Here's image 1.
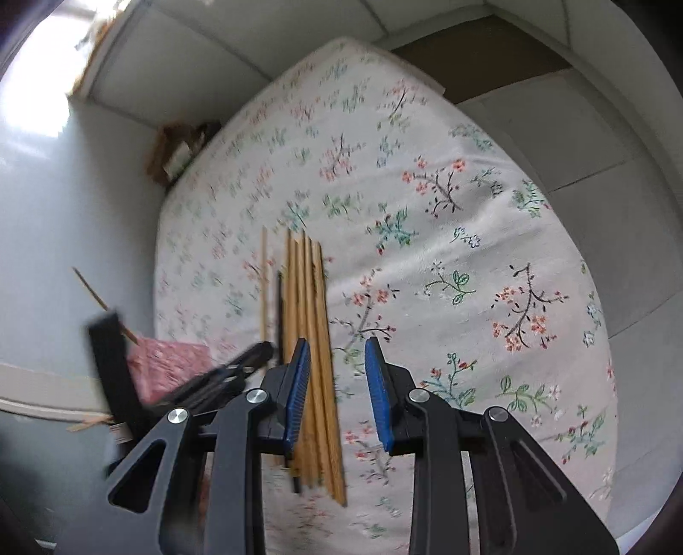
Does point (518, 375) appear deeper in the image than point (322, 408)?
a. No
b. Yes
a
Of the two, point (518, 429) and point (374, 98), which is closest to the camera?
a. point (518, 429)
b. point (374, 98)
a
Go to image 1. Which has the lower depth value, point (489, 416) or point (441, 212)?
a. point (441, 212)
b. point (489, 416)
b
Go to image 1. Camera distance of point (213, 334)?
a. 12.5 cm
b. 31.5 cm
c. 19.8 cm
b
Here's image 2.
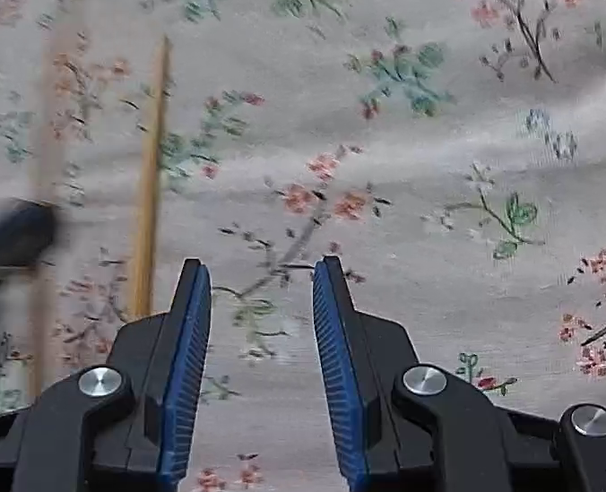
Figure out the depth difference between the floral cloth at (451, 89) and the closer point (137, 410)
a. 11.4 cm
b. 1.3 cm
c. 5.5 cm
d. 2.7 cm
a
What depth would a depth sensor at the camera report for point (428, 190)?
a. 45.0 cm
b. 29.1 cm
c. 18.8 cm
c
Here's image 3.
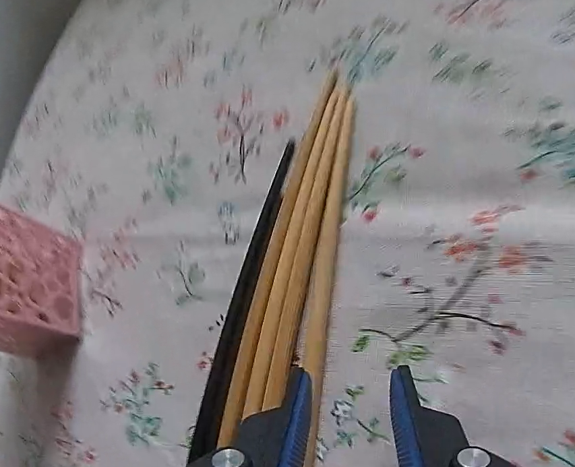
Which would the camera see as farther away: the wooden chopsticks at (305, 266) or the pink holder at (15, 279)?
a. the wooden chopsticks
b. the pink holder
b
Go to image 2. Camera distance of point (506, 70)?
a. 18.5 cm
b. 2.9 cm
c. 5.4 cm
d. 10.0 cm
a
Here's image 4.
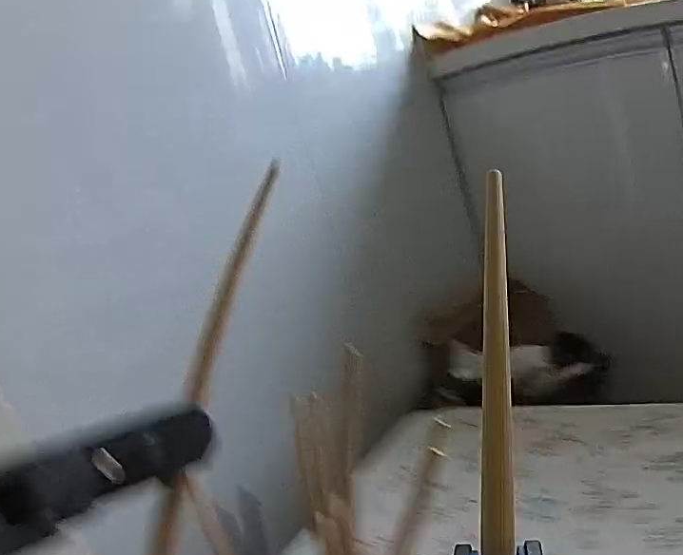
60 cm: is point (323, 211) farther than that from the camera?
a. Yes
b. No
a
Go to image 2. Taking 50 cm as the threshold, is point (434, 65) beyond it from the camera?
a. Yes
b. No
b
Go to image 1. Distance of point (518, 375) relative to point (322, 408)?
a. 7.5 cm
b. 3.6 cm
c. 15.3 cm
c
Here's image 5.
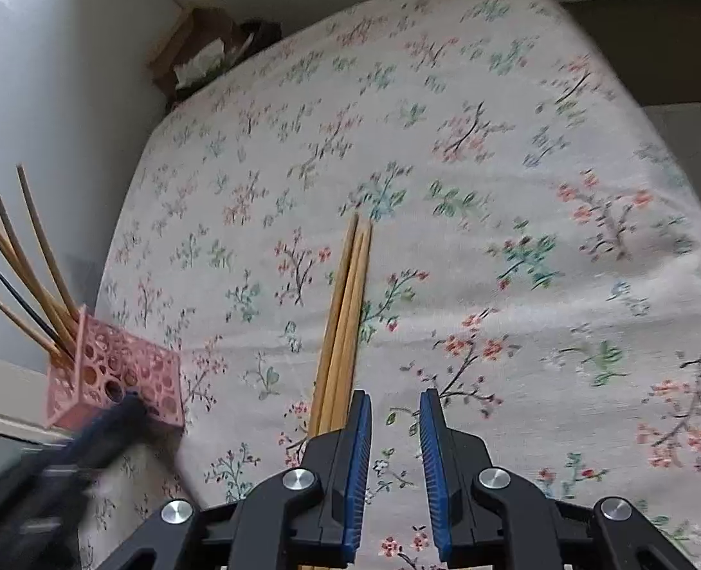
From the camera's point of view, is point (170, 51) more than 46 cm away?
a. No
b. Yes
b
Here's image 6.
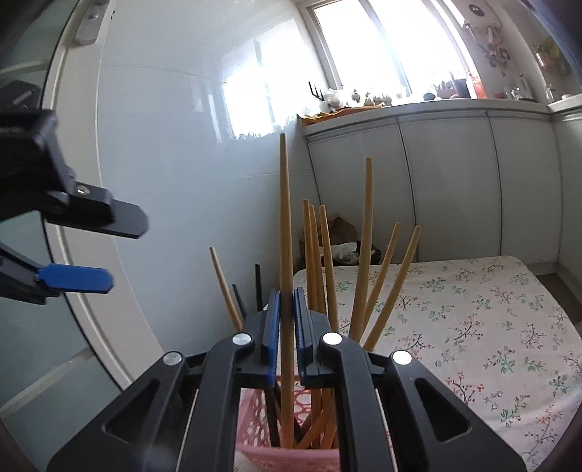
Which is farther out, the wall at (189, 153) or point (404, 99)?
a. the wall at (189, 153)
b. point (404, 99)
b
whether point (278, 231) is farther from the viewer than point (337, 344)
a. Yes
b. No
a
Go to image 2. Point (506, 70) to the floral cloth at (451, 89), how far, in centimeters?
2.2 cm.
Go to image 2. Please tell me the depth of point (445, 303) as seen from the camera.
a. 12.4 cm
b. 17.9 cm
b
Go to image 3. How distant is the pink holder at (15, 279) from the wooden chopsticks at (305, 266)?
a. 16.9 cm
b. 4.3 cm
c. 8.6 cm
a
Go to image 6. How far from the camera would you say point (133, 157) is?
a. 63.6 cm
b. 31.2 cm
b
